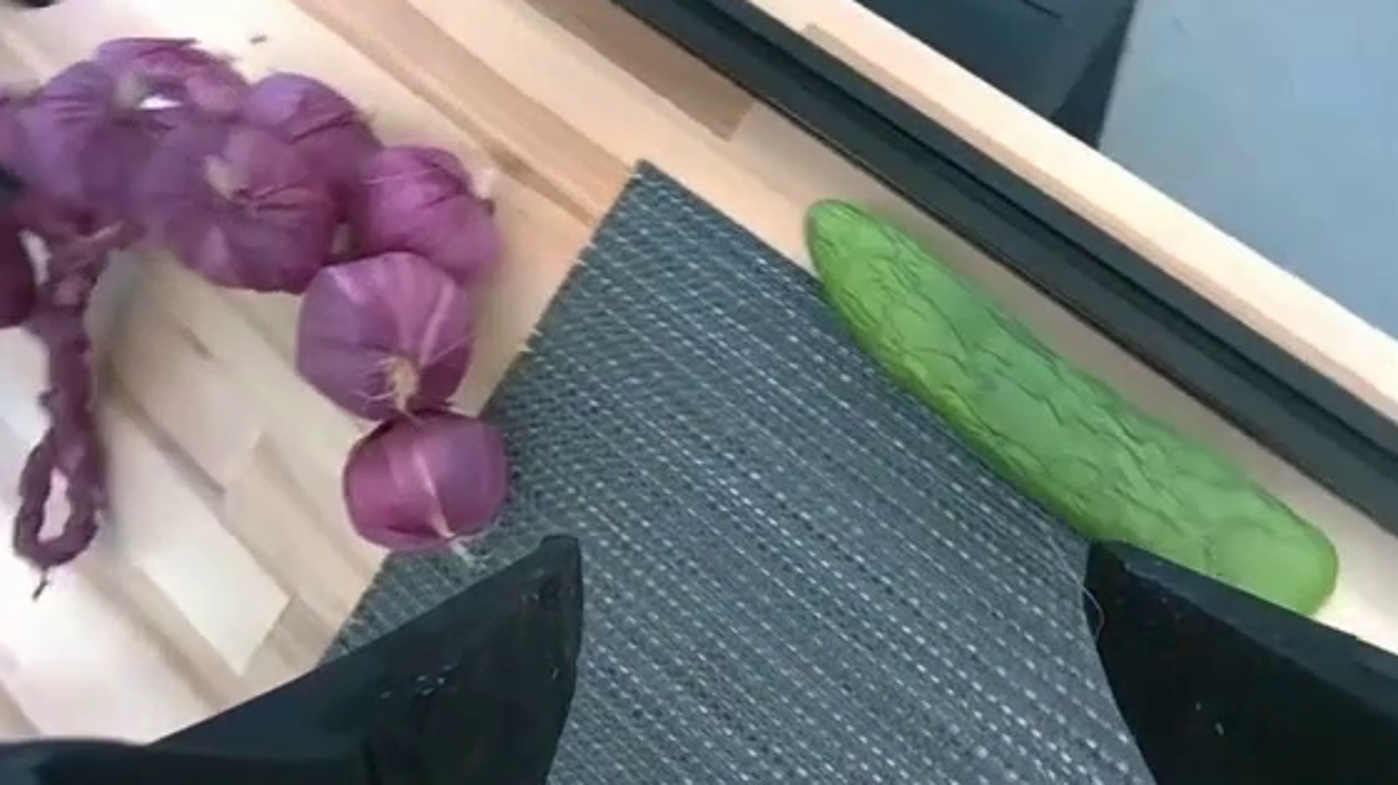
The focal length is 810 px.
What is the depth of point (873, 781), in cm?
25.8
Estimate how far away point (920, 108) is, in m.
0.252
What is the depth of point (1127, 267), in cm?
22.1
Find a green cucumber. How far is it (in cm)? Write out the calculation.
Position in the image: (1052, 414)
Edges: (811, 257), (1318, 611)
Size in pixels = √((1318 − 811)² + (611 − 257)²) = 618 px
Physical size ≈ 16.2 cm
Distance = focal length × physical size ÷ size in pixels = 810 × 16.2 ÷ 618 = 21.2 cm
